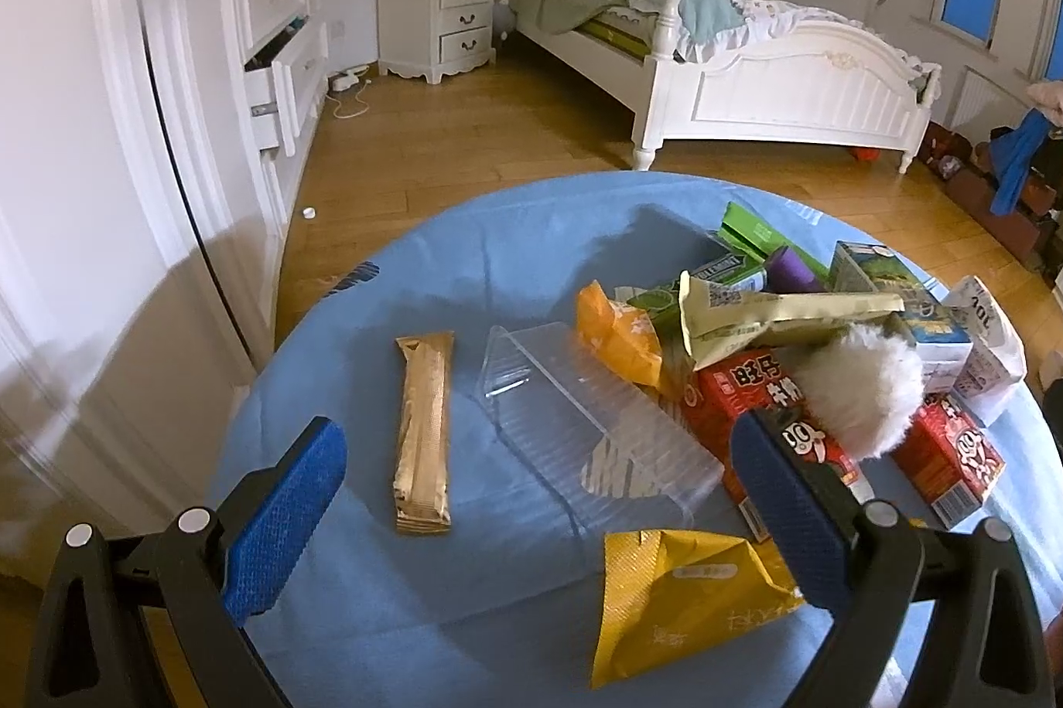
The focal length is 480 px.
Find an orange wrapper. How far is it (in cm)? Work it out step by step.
Pixel: (618, 329)
Edges: (575, 311), (662, 361)
Apparent size = sqrt((662 - 575)^2 + (361 - 311)^2) = 100 px
Real size: about 4.8 cm
Depth = focal length * real size / apparent size = 480 * 4.8 / 100 = 23.0 cm
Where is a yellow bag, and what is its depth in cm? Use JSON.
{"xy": [678, 600], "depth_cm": 13.3}
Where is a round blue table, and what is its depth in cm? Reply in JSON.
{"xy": [474, 263], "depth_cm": 30.1}
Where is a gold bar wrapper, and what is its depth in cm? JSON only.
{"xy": [425, 431], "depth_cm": 20.2}
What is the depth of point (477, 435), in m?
0.215
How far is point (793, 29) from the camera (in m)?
1.332
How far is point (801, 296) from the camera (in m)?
0.195
